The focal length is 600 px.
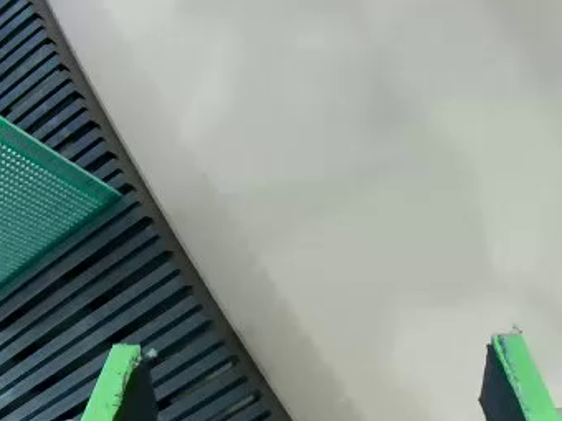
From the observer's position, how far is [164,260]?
232mm

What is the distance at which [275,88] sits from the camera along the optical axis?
0.25 meters

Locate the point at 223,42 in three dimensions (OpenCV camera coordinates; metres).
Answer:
(-0.026, -0.074, 0.257)

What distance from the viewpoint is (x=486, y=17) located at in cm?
23.8

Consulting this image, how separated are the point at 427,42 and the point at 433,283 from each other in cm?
10.1

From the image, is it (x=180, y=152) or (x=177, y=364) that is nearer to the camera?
(x=177, y=364)

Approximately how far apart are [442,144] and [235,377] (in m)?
0.12

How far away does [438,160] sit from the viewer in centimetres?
23.7

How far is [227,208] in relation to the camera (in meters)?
0.25

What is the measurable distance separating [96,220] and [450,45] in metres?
0.16

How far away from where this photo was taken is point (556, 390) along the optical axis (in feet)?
0.72

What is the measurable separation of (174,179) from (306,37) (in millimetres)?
83

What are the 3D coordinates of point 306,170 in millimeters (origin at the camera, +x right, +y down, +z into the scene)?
(10, -16, 246)

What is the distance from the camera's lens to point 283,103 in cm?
25.0

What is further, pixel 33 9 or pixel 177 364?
pixel 33 9

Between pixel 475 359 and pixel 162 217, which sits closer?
pixel 475 359

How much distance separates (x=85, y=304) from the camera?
0.23m

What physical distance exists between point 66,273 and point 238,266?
0.07m

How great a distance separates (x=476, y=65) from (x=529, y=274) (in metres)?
0.09

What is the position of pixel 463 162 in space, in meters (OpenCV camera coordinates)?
(0.074, -0.019, 0.235)

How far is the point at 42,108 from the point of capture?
9.57 inches
